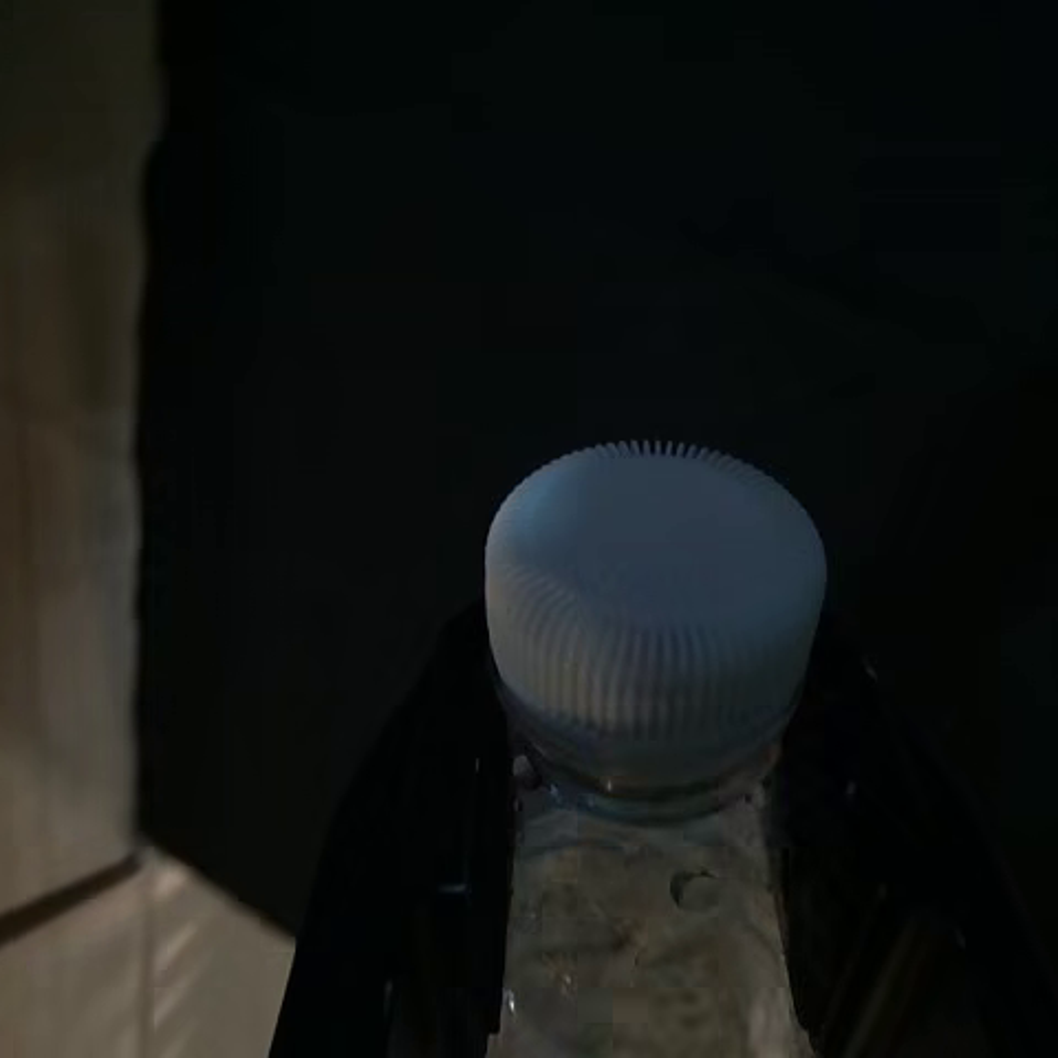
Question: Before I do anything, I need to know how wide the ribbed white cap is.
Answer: Probably around 2.7 centimeters.

